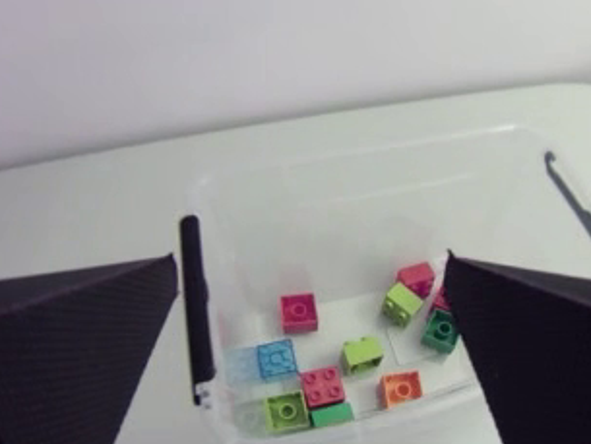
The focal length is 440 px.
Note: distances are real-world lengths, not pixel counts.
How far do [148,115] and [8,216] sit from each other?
0.239 metres

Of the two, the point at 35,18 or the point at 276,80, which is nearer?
the point at 35,18

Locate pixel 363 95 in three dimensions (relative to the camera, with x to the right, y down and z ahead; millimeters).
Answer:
(98, -180, 607)

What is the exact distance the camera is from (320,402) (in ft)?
1.116

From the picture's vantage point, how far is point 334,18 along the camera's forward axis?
19.57 inches

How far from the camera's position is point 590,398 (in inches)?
2.04

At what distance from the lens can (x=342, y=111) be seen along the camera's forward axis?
618 millimetres

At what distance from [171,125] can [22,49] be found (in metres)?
0.229

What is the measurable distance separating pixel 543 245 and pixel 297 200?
0.694 ft

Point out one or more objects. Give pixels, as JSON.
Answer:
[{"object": "container", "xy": [347, 150]}]

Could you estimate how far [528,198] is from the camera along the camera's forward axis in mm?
340

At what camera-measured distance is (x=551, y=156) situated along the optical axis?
0.305m

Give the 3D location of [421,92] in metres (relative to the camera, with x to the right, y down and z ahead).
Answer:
(0.191, -0.193, 0.623)

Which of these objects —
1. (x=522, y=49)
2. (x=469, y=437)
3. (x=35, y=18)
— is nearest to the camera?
(x=469, y=437)

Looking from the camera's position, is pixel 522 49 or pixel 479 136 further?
pixel 522 49

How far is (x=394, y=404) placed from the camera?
1.130ft

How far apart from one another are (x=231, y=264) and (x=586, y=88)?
69.3 cm

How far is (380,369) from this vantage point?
38.1 cm
